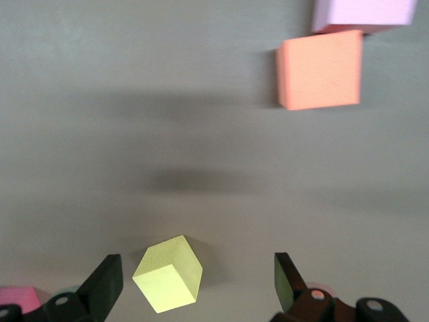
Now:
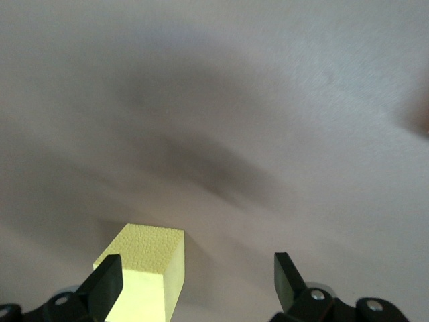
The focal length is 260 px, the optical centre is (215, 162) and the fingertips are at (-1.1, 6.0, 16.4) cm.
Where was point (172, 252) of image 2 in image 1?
[176, 250]
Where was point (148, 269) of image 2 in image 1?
[163, 265]
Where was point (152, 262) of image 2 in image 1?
[165, 260]
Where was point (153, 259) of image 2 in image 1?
[165, 258]
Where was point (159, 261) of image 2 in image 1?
[169, 258]
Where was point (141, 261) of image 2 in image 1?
[158, 263]
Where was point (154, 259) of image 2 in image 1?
[166, 258]
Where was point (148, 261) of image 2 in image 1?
[163, 261]
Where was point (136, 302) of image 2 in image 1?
[167, 290]
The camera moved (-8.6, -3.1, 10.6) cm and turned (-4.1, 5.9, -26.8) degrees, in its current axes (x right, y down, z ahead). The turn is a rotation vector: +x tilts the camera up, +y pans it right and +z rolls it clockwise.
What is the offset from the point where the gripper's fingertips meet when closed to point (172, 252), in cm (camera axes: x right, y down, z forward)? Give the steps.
Same point in image 1: (176, 250)
Lens distortion: small
With the camera's turn undone = (176, 250) rotated by (4.1, -5.9, 26.8) degrees = (118, 199)
Parallax in x = 118 - 172 = -54 px
Pixels from centre = 118 - 215 = -97 px
Depth = (focal length * move right - pixels from centre * move ahead) / parallax = (260 * (-8.6) - (-97) * 10.6) / (-54) = (-2236 - (-1028.2)) / (-54) = -1207.8 / (-54) = 22.4 cm
Right of the camera = (x - centre x) * depth / focal length = (172 - 215) * 22.4 / 260 = -3.7 cm
Down from the camera = (y - centre y) * depth / focal length = (252 - 162) * 22.4 / 260 = 7.8 cm
From the fingertips = (right, down, depth) - fingertips = (-3.7, 7.8, 22.4) - (-1.1, 6.0, 16.4) = (-2.6, 1.8, 6.0) cm
Would the fingertips close on that exact spot? no
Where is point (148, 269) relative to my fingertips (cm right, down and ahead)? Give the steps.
Same point in image 1: (163, 265)
Lens distortion: small
With the camera's turn undone = (163, 265) rotated by (4.1, -5.9, 26.8) degrees = (99, 207)
Parallax in y = 207 - 269 = -62 px
Pixels from centre = 207 - 162 = 45 px
Depth = (focal length * move down - pixels from centre * move ahead) / parallax = (260 * (-3.1) - 45 * 10.6) / (-62) = (-806 - 477) / (-62) = -1283 / (-62) = 20.7 cm
Right of the camera ≈ -5.4 cm
Down from the camera ≈ 8.6 cm
From the fingertips = (right, down, depth) - fingertips = (-5.4, 8.6, 20.7) - (-1.1, 6.0, 16.4) = (-4.3, 2.6, 4.3) cm
Would the fingertips close on that exact spot? no
